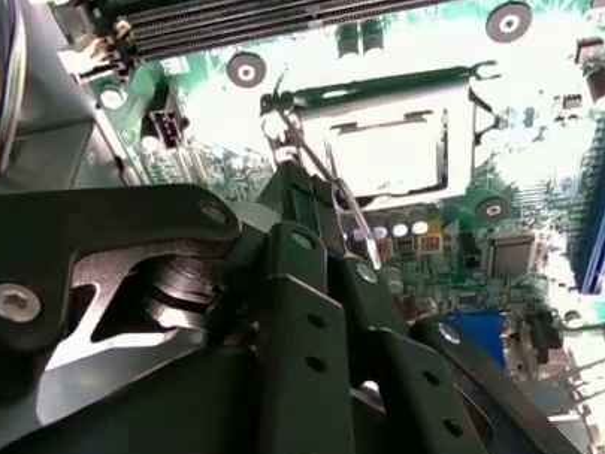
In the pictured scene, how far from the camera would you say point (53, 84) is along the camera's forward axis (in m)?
0.193

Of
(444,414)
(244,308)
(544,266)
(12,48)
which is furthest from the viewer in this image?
(544,266)

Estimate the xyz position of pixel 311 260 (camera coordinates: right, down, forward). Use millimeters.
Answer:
(2, 7, 124)

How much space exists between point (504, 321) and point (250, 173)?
13.9cm

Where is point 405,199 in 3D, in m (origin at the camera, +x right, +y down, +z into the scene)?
(0.036, -0.009, 0.213)

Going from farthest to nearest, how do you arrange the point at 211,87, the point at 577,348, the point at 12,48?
the point at 577,348 → the point at 211,87 → the point at 12,48

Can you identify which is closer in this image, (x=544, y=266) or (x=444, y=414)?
(x=444, y=414)

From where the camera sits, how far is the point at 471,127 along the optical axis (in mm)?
195

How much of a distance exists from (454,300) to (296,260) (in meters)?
0.165

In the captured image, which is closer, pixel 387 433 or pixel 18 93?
pixel 387 433

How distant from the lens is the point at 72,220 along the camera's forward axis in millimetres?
93

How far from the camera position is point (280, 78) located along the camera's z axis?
0.183 m

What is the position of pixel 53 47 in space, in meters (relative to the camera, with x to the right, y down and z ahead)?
(-0.079, -0.057, 0.183)

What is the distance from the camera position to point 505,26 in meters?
0.172

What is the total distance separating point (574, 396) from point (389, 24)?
0.183 metres

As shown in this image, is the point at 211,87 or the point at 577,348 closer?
the point at 211,87

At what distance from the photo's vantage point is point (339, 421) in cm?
7.7

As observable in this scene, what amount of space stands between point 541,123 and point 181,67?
11.5 cm

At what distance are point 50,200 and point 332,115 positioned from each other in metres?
0.111

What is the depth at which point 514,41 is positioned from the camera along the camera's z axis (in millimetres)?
176

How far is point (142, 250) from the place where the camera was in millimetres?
100

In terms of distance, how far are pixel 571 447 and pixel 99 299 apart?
0.289ft

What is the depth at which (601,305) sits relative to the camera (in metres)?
0.270
